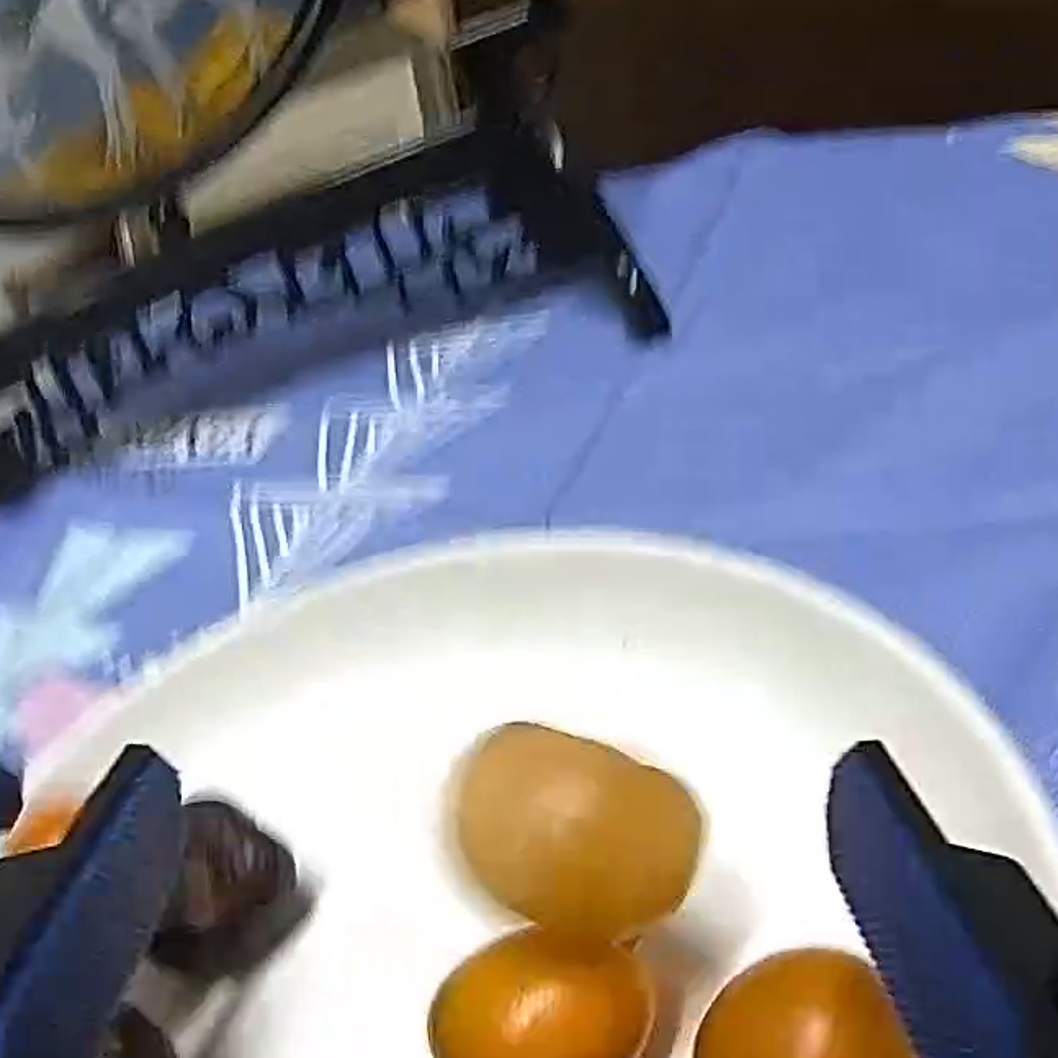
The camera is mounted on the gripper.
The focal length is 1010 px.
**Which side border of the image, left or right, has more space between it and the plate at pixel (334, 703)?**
right

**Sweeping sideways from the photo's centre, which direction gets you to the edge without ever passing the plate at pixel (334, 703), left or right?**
right

